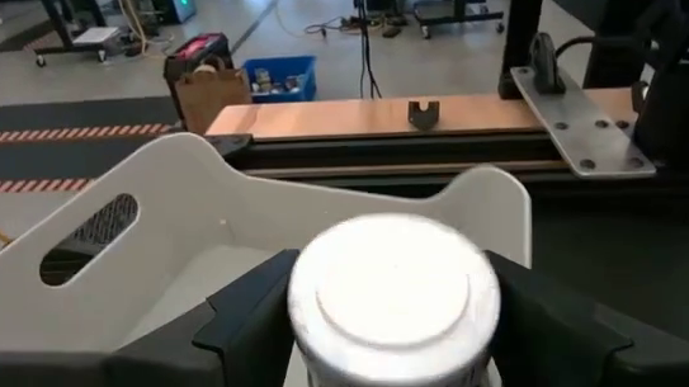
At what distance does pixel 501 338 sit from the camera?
0.09m

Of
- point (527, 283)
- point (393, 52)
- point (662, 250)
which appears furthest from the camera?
point (393, 52)

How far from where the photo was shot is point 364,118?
1.280 ft

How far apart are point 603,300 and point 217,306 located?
8.30 inches

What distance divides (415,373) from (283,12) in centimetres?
432.5

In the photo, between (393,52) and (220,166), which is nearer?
(220,166)

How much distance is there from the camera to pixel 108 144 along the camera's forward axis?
2289mm

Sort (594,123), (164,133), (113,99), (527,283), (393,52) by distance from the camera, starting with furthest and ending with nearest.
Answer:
(393,52) > (113,99) > (164,133) > (594,123) > (527,283)

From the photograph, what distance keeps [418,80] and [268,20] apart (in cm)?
197.9

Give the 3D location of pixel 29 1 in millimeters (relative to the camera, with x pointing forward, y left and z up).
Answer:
(4712, 3563, 2167)

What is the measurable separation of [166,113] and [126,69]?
1043mm

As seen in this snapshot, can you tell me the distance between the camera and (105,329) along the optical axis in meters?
0.22

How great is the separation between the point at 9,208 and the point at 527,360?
239.4cm

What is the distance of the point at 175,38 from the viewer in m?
3.73

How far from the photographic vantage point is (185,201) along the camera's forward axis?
0.27 m

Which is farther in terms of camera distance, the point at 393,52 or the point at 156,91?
the point at 393,52

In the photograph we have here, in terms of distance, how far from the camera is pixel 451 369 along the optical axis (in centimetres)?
7.1

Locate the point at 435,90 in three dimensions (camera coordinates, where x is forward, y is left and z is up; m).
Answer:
(2.491, -0.553, 0.620)

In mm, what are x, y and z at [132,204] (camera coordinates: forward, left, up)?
(248, 128, -7)

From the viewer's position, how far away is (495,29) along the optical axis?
10.782 ft

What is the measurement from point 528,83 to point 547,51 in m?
0.03

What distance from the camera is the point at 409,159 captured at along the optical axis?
0.32m

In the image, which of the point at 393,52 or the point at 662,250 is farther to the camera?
the point at 393,52
